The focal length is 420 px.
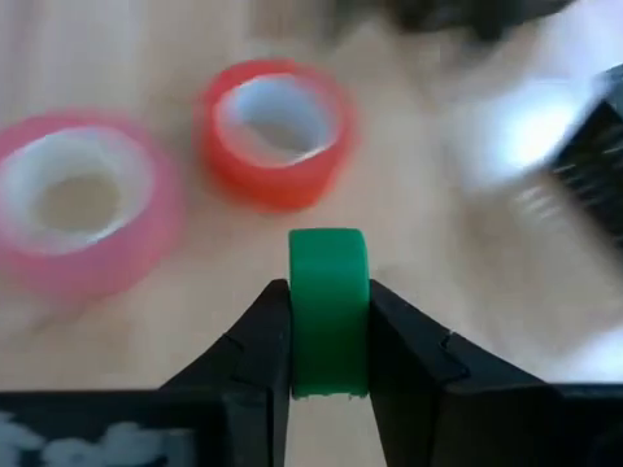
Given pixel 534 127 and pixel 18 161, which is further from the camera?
pixel 534 127

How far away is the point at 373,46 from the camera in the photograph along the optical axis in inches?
9.32

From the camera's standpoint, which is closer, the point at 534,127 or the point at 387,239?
the point at 387,239

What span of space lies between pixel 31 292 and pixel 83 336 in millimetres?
24

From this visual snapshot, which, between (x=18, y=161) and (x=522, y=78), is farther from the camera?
(x=522, y=78)

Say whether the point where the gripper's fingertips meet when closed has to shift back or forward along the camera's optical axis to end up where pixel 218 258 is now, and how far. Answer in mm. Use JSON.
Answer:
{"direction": "forward", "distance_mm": 49}

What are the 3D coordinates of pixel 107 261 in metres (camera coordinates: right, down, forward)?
(-0.063, 0.009, 0.128)

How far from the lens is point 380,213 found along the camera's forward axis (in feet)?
0.616

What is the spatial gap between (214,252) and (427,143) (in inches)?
4.76

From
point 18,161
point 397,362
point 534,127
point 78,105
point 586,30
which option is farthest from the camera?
point 586,30

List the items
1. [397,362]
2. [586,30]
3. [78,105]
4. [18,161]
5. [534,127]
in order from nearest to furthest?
[397,362], [18,161], [78,105], [534,127], [586,30]

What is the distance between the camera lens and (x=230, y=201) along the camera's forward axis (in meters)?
0.171

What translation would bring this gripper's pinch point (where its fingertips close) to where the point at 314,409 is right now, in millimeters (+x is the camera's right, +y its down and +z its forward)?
(-4, 42, 35)

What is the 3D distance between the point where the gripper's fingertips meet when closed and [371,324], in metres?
0.017

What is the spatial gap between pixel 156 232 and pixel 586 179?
0.197 metres

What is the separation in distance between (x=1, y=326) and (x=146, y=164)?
6.9 centimetres

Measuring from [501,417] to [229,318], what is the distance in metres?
0.112

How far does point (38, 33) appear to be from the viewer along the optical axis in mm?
183

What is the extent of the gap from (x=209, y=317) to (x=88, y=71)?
122mm

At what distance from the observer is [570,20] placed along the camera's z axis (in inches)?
11.95

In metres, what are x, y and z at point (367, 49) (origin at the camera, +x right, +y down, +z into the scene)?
(0.031, -0.101, 0.234)

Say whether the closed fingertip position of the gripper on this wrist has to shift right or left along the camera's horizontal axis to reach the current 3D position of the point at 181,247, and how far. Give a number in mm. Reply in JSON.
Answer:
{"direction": "left", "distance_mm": 54}

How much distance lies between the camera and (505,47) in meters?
0.269

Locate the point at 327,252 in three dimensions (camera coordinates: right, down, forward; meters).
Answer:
(0.003, 0.004, 0.095)

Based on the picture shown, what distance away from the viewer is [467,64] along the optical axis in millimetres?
251

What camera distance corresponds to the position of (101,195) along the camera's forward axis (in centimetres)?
15.7

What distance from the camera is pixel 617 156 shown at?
0.188 metres
